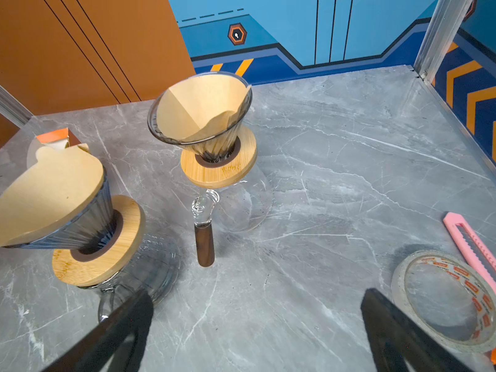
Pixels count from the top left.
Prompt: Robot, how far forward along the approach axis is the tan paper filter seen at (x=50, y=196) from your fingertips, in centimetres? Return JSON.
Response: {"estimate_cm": 13.0}

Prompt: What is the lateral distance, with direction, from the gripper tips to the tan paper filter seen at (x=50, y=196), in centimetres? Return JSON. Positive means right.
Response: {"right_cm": -21.8}

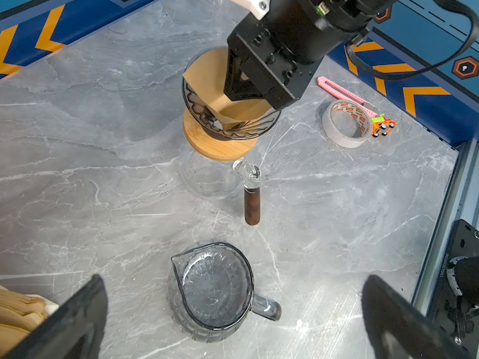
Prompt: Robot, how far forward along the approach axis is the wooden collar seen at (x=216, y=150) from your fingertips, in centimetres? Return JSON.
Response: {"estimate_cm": 21.1}

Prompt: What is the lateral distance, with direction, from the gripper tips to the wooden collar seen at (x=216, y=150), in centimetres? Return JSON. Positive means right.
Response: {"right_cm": -2.0}

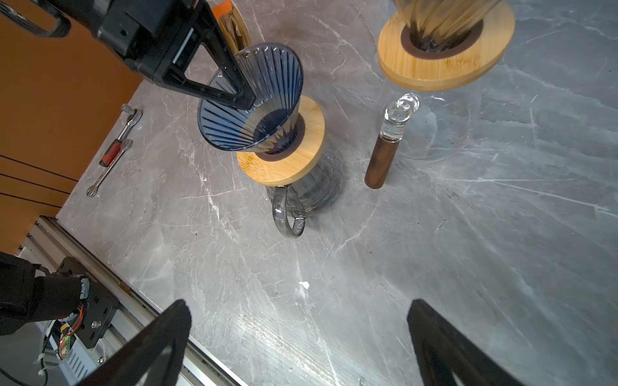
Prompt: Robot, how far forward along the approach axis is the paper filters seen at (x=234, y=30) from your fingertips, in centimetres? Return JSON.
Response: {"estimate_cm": 37.4}

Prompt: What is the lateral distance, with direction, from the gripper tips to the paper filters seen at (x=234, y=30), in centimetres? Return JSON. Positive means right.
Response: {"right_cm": -10.7}

